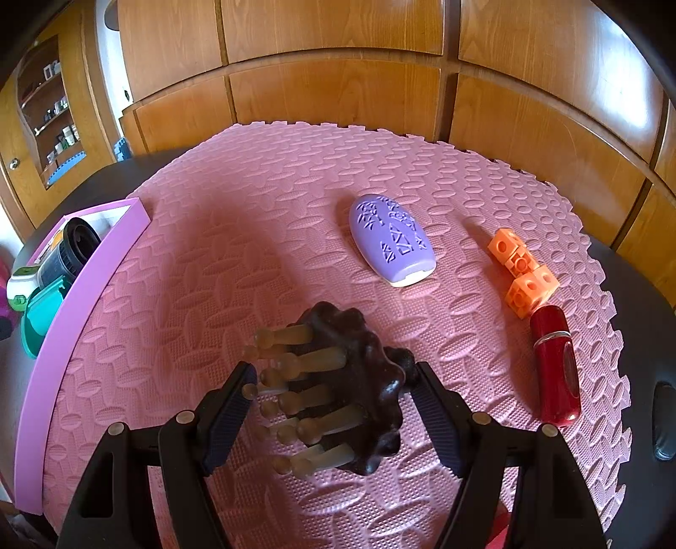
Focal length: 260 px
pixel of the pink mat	(254,220)
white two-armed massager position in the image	not visible
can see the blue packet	no
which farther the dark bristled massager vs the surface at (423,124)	surface at (423,124)
